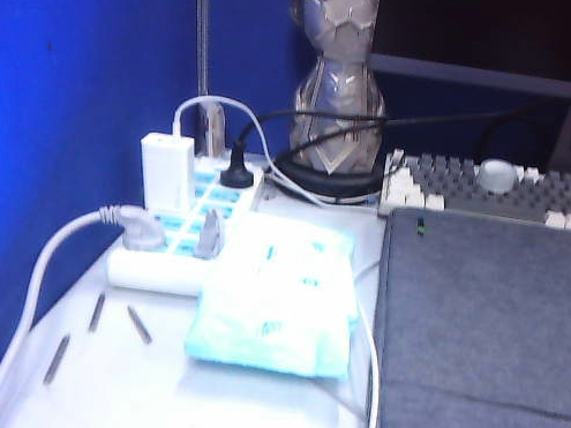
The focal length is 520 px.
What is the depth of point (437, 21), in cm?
55.8
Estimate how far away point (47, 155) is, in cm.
39.1
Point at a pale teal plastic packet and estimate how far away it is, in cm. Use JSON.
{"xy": [273, 301], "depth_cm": 38.0}
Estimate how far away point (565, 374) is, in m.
0.397
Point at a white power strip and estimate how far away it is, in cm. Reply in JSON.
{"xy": [182, 225], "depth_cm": 50.0}
